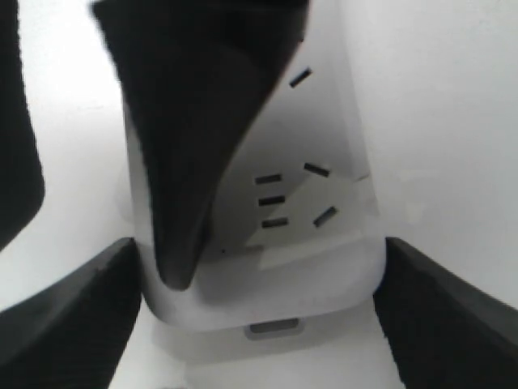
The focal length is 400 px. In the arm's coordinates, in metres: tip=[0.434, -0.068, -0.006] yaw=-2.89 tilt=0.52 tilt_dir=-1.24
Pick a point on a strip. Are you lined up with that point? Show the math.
Strip: pixel (325, 216)
Spot straight below the gripper: (263, 282)
Error right in the image ≈ 0.017 m
Error up in the image ≈ 0.019 m
Image right, in the arm's axes = (cos(yaw), sin(yaw)) = (cos(-2.89), sin(-2.89)) = (-0.969, -0.249)
Image up, in the arm's axes = (-sin(yaw), cos(yaw)) = (0.249, -0.969)
Move = error right × image right + error up × image up = 0.017 × (-0.969, -0.249) + 0.019 × (0.249, -0.969) = (-0.012, -0.023) m
New position = tip + move = (0.434, -0.068) + (-0.012, -0.023) = (0.422, -0.091) m
Length of the move = √((-0.012)² + (-0.023)²) = 0.026 m
Lined up (within 0.02 m)? 0.026 ≥ 0.02, so no
